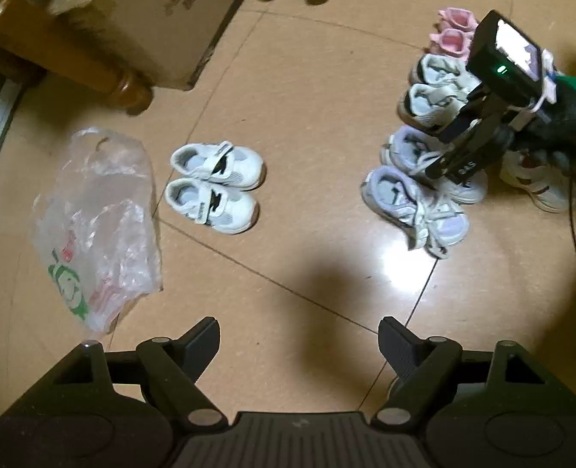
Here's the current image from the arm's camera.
i need the depth for the wooden furniture leg at (65, 53)
Use metres. Answer in JSON.
Answer:
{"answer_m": 0.374}
Estimate the camera's range to the cardboard box at (164, 15). Use metres. Answer in JSON.
Answer:
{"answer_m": 0.432}
How far does the spot at (84, 226) lie from the point of view of this shot (metres)? Answer in JSON.
Answer:
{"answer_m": 0.492}
Figure out whether the spot at (345, 241) or the spot at (134, 149) is nearer the camera. Answer in JSON.
Answer:
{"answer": "spot at (345, 241)"}
Tell me the distance from the viewpoint to the spot at (238, 387). Use metres. Answer in JSON.
Answer:
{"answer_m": 0.505}
How far from the wooden furniture leg at (65, 53) is the cardboard box at (164, 15) (metres)? Answer in JSON.
Answer:
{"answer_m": 0.182}
camera to the spot at (372, 100) distance pls
Use metres. Answer in JSON.
Answer:
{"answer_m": 0.495}
